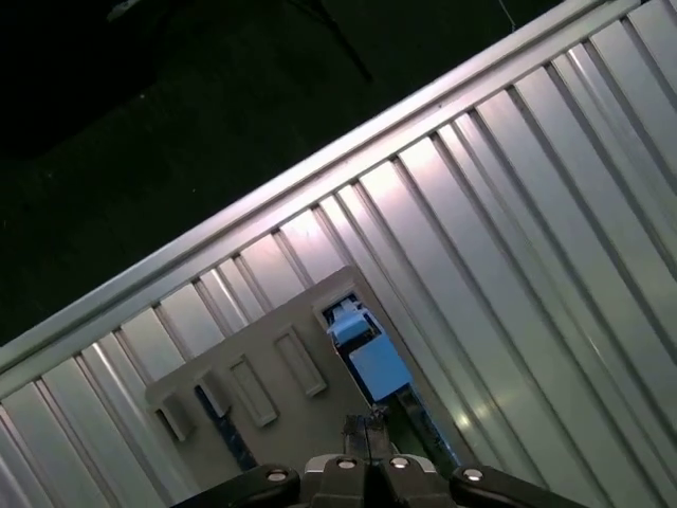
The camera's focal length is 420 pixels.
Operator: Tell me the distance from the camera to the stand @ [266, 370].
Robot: Approx. 345 millimetres.
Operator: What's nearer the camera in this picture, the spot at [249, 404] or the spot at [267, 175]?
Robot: The spot at [249, 404].
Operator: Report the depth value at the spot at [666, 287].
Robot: Approx. 359 millimetres.
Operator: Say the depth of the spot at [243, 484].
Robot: Approx. 105 millimetres.
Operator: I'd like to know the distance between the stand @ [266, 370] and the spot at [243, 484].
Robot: Approx. 245 millimetres.
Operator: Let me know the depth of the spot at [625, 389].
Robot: Approx. 359 millimetres.
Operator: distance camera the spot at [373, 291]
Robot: Approx. 356 millimetres.
